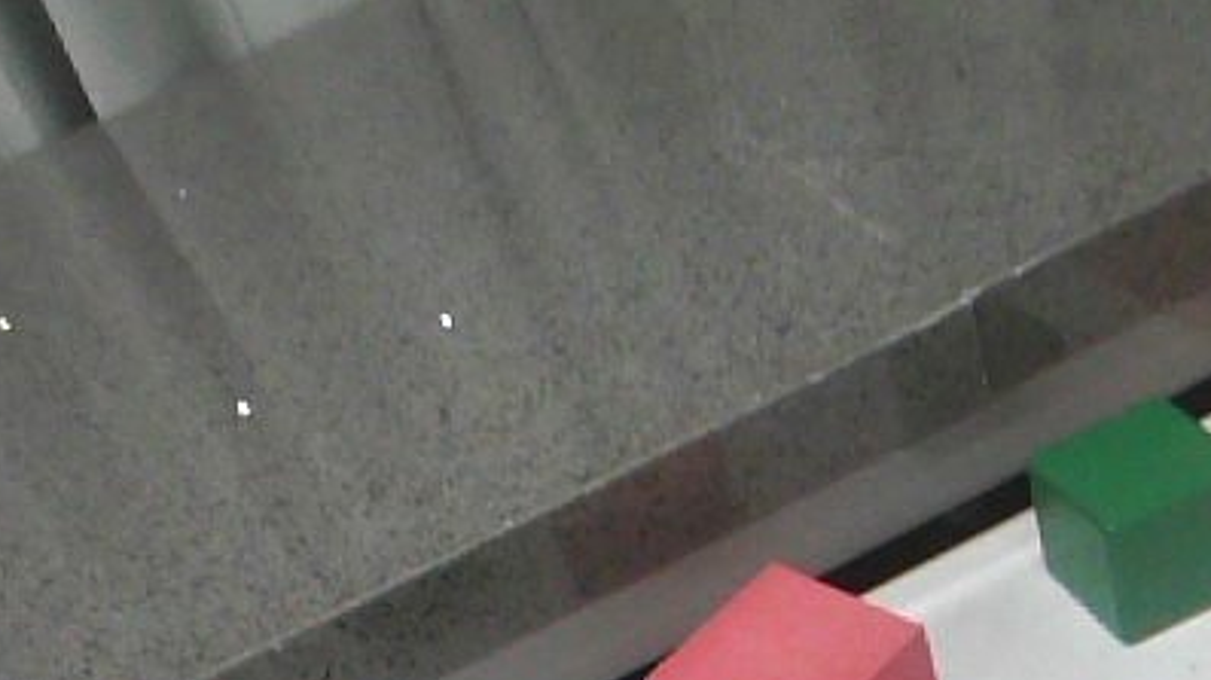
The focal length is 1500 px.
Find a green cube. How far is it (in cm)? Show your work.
Position in the image: (1145, 504)
Edge pixels: (1104, 420), (1194, 610)
Apparent span = sqrt((1194 - 1104)**2 + (610 - 420)**2) = 210 px
Physical span ~ 6.6 cm
Depth = focal length * physical span / apparent span = 1500 * 6.6 / 210 = 47.1 cm
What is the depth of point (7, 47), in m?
0.90
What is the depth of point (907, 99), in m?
0.61
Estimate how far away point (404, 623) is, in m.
0.47
